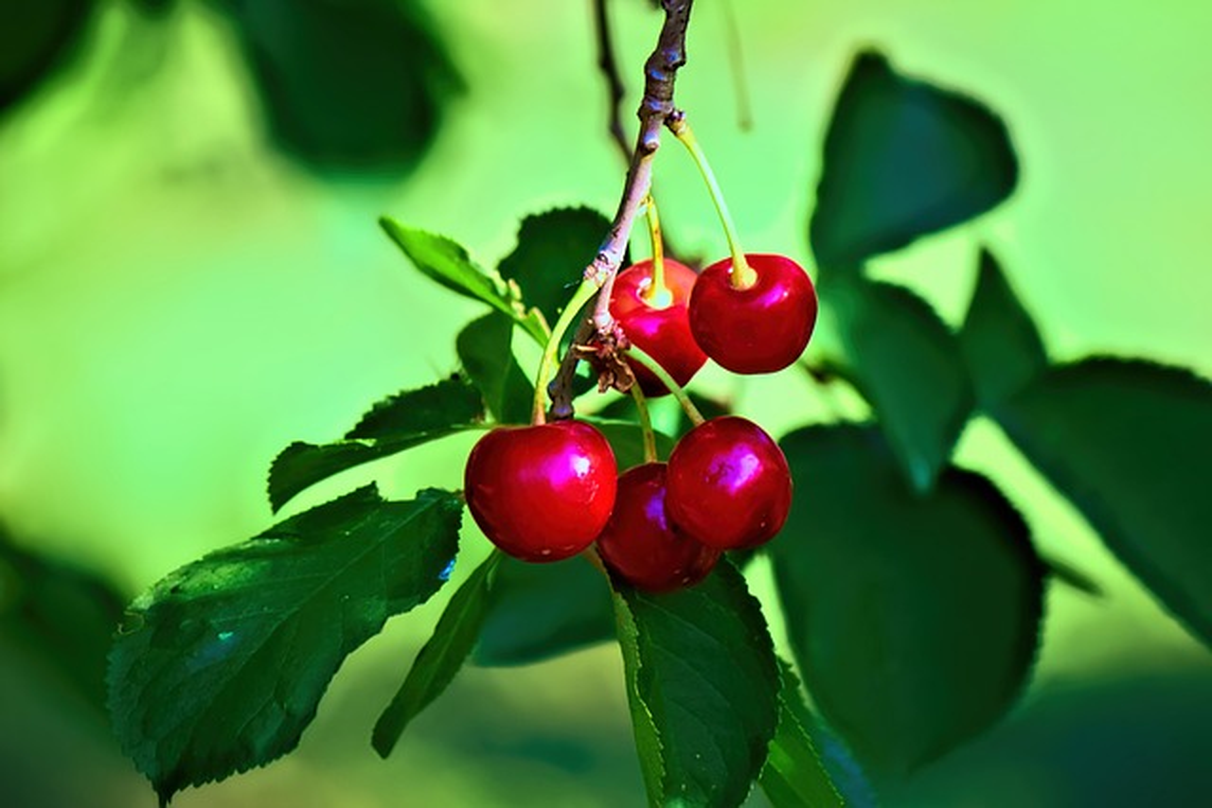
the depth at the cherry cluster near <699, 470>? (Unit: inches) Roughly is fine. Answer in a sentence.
From the lens, the cherry cluster near <699, 470> is about 13 in away.
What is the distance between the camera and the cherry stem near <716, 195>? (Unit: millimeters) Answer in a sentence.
The z-distance from the camera to the cherry stem near <716, 195> is 331 mm.
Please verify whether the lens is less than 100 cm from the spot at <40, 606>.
yes
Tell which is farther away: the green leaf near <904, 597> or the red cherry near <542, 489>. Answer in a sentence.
Seen from the camera, of the green leaf near <904, 597> and the red cherry near <542, 489> the further one is the green leaf.
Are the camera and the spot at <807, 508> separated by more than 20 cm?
yes
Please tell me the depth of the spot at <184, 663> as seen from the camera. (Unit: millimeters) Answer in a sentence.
Measured from the camera, the spot at <184, 663> is 336 mm away.
